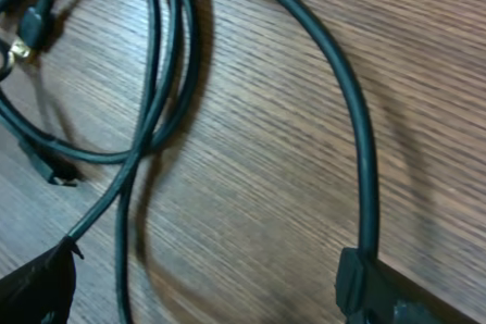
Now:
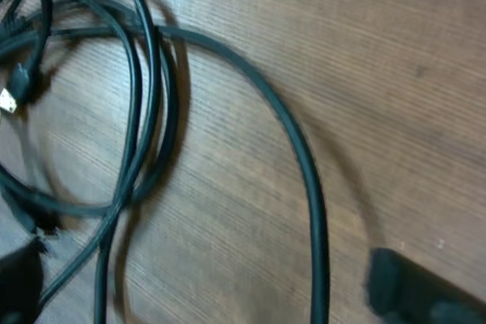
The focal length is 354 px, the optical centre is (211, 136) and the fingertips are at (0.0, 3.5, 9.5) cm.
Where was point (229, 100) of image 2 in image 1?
[258, 32]
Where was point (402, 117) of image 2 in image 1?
[457, 48]
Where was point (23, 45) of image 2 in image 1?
out of view
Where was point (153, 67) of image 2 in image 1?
out of view
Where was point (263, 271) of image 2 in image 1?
[294, 217]
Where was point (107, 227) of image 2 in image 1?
[126, 174]
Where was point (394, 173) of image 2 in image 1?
[444, 111]
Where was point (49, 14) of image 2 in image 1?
out of view
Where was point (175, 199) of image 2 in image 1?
[198, 144]
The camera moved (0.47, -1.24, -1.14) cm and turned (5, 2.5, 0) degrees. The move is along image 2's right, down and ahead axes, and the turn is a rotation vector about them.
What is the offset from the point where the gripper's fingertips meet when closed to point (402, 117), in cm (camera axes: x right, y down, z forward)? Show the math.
Match in image 1: (457, 48)
Lens distortion: small
Without the rotation = (457, 48) rotated by (-5, -2.5, 0) degrees = (431, 82)
Disparity in y = 82 - 117 = -35 px
Pixels from centre = 82 - 136 = -54 px
Depth = (focal length * move down - pixels from centre * move ahead) / disparity = (354 * (-1.24) - (-54) * (-1.14)) / (-35) = (-438.96 - 61.56) / (-35) = -500.52 / (-35) = 14.3 cm
Right of the camera = (x - centre x) * depth / focal length = (402 - 211) * 14.3 / 354 = 7.7 cm
Down from the camera = (y - centre y) * depth / focal length = (117 - 136) * 14.3 / 354 = -0.8 cm
Offset = (right, down, depth) - fingertips = (7.7, -0.8, 14.3) - (0.0, 3.5, 9.5) = (7.7, -4.3, 4.8) cm
Between the fingers? no
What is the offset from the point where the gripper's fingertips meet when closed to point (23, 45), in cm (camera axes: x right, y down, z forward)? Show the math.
Match in image 1: out of view, so can't triangulate
Depth: about 20.3 cm
Right of the camera = (x - centre x) * depth / focal length = (23 - 211) * 20.3 / 354 = -10.8 cm
Down from the camera = (y - centre y) * depth / focal length = (45 - 136) * 20.3 / 354 = -5.2 cm
Offset = (right, down, depth) - fingertips = (-10.8, -5.2, 20.3) - (0.0, 3.5, 9.5) = (-10.8, -8.7, 10.8) cm
Between the fingers? no
